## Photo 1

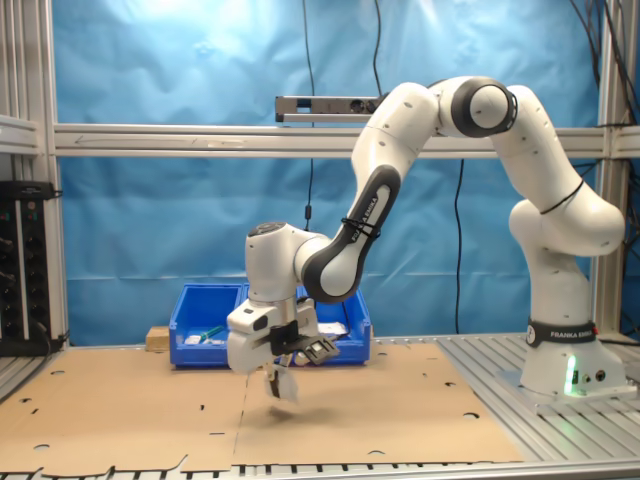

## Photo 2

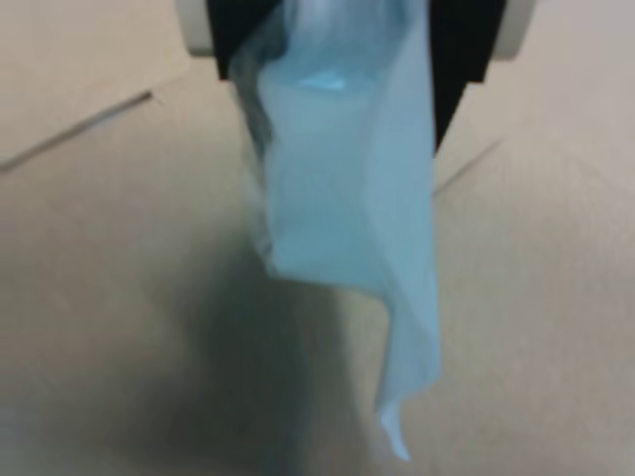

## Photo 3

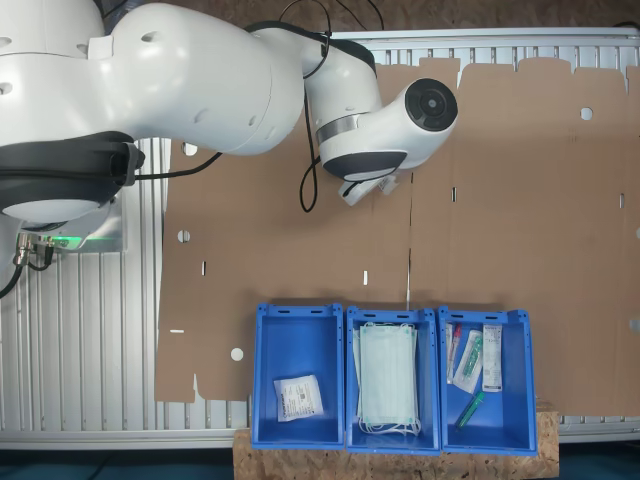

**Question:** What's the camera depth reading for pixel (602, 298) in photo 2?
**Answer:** 151 mm

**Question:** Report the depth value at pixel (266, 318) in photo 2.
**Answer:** 134 mm

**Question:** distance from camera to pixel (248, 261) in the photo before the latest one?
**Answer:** 142 mm

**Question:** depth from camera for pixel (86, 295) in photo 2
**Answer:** 131 mm

